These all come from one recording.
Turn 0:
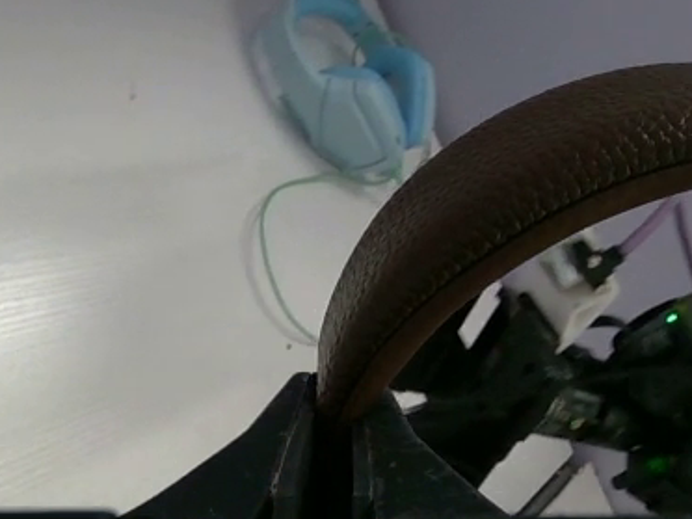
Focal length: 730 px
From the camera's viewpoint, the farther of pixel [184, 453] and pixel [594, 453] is pixel [594, 453].
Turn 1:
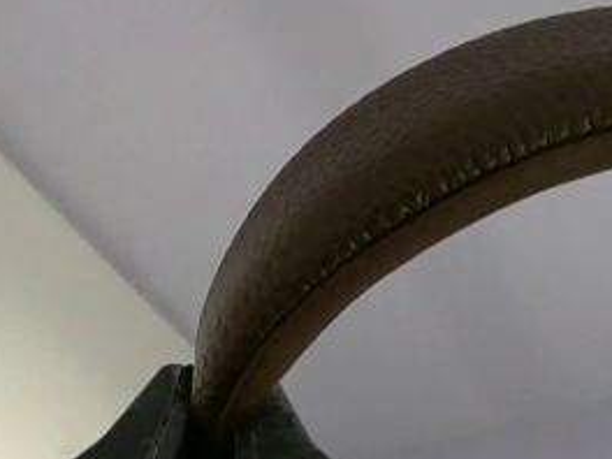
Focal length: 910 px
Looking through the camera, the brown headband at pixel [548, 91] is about 104 millimetres away.
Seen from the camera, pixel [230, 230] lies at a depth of 744 millimetres.
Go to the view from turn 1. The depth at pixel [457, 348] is 890 millimetres.
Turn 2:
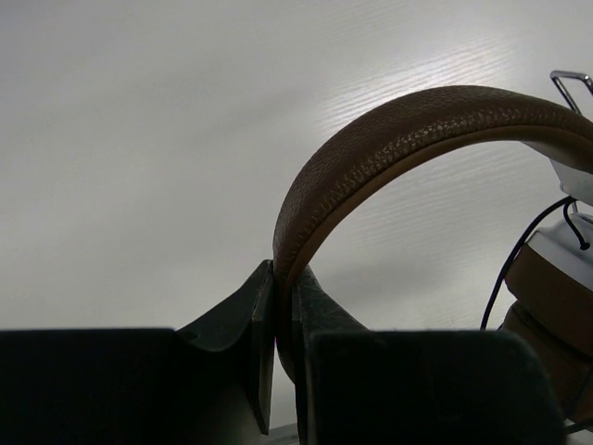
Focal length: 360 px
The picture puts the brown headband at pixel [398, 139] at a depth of 101 millimetres.
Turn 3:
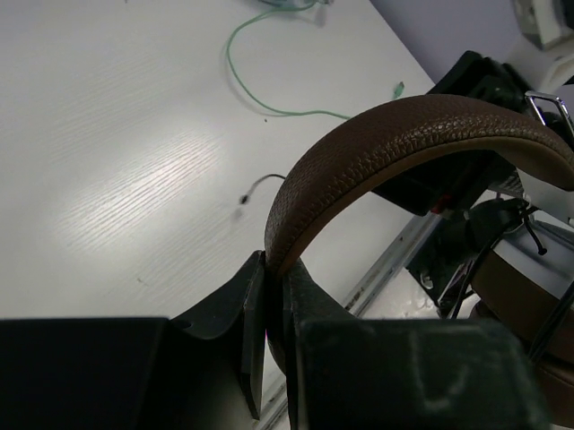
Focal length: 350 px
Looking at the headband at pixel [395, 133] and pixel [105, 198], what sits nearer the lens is the headband at pixel [395, 133].
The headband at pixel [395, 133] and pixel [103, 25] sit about 488 millimetres from each other.
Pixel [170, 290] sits 389 millimetres from the camera.
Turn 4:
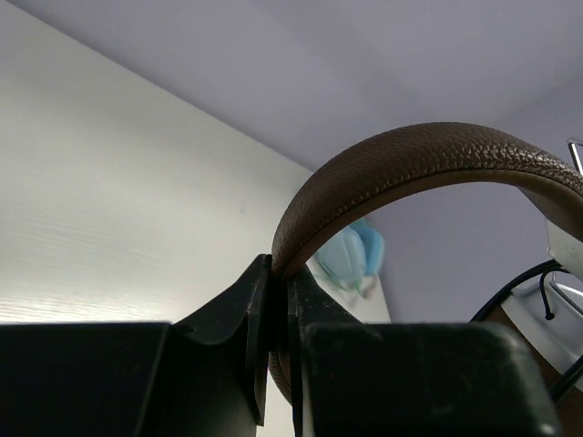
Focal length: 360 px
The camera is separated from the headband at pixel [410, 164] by 105 millimetres.
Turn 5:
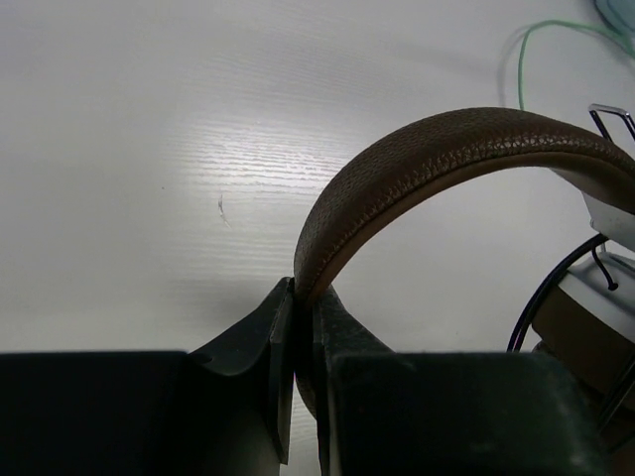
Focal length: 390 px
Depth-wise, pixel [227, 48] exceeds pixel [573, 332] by 103 millimetres.
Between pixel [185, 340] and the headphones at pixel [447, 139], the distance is 201 millimetres.
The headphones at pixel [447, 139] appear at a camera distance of 103 millimetres.
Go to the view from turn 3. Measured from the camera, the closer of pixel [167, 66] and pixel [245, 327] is pixel [245, 327].
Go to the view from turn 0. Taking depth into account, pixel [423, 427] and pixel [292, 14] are 477 millimetres apart.
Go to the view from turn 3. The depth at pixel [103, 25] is 444 millimetres.
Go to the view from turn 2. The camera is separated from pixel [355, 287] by 335 millimetres.
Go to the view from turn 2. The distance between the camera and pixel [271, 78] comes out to 345 millimetres.
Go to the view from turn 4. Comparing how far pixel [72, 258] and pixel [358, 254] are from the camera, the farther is pixel [358, 254].
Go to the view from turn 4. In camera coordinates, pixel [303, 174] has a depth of 845 millimetres.
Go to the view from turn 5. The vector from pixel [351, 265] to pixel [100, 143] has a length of 182 millimetres.
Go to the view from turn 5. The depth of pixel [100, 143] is 232 millimetres.
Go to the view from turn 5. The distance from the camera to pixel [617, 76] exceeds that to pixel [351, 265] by 150 millimetres.
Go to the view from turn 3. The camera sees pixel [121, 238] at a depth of 383 millimetres.
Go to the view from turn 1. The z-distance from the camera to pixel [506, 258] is 792 millimetres.
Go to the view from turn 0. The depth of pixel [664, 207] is 813 millimetres.
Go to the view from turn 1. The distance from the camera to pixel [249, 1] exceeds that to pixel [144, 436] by 482 millimetres.
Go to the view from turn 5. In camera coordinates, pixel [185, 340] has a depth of 240 millimetres.
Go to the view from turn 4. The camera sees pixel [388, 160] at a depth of 107 millimetres.
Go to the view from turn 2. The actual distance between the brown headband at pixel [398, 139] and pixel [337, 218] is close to 28 millimetres.
